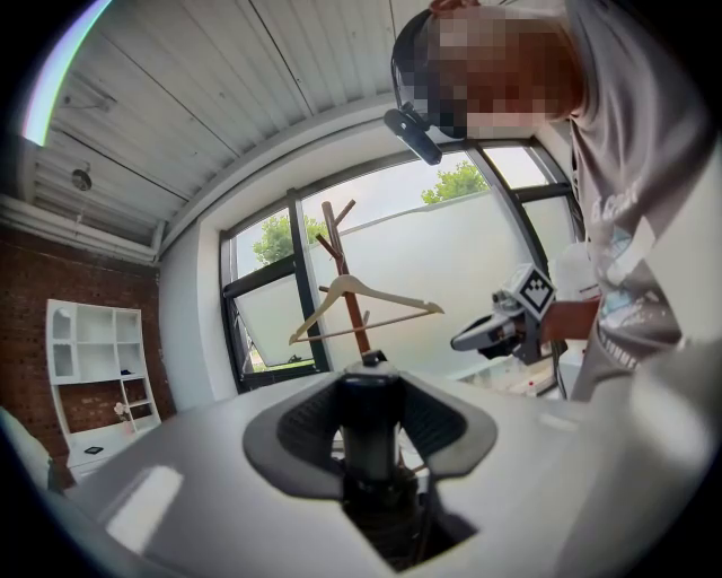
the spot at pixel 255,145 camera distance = 104.0 cm
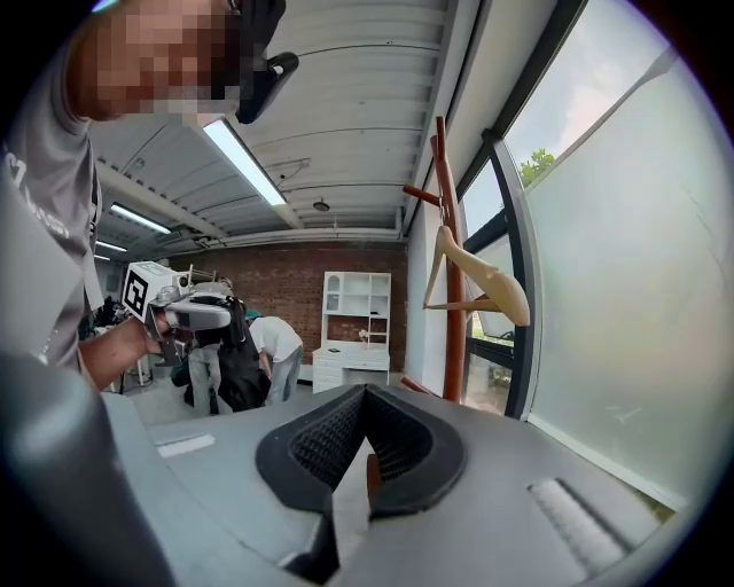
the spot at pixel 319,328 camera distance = 278.6 cm
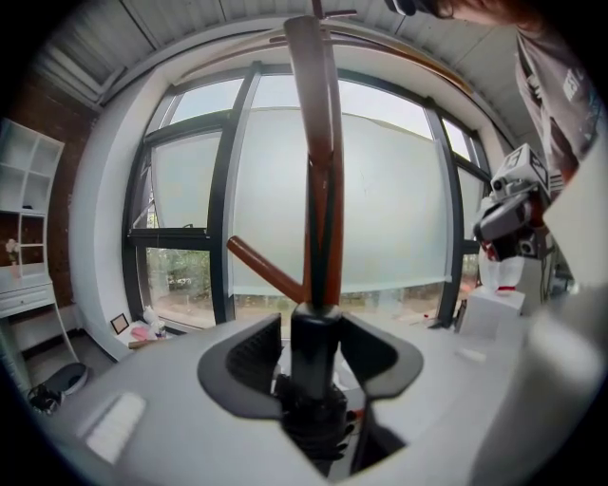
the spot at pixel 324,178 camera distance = 11.3 cm
